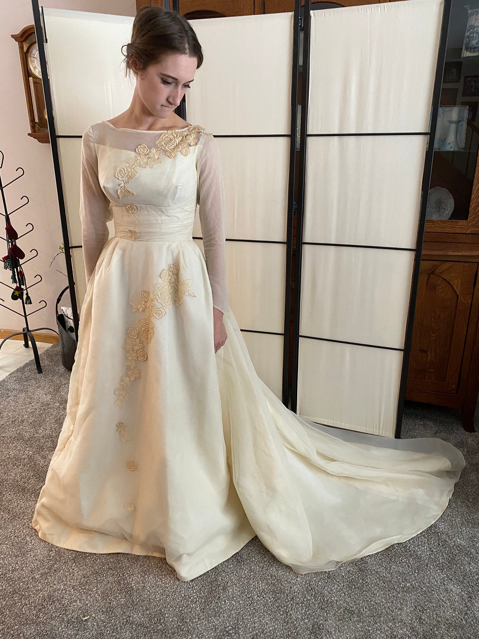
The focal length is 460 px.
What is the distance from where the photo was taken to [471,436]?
208 cm

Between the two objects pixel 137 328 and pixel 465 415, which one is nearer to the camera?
pixel 137 328

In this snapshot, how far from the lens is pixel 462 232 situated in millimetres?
1969

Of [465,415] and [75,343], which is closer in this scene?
[465,415]

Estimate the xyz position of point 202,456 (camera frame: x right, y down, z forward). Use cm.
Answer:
(-12, 43, 145)

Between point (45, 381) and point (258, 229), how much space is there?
5.08ft

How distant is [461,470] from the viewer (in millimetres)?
1821

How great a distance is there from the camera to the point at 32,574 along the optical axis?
1394 mm

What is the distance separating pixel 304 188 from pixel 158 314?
89cm

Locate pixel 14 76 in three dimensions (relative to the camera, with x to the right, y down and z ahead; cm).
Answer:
(-127, -137, 259)

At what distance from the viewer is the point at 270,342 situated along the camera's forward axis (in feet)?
6.85

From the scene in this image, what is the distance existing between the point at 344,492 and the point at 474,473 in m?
0.60

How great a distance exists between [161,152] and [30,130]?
71.9 inches

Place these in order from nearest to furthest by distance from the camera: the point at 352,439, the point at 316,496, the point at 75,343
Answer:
the point at 316,496 < the point at 352,439 < the point at 75,343

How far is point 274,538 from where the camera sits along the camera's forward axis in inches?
56.5

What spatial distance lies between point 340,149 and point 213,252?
2.50 feet

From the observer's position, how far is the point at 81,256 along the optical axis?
200cm

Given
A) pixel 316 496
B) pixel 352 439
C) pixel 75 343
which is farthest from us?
pixel 75 343

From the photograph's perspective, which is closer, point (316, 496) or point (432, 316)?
point (316, 496)

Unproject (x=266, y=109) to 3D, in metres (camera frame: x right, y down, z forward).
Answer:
(0.10, -0.82, 1.80)

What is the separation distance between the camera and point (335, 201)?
1.83m

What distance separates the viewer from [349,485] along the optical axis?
166 centimetres

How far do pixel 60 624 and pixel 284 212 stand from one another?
5.15 feet
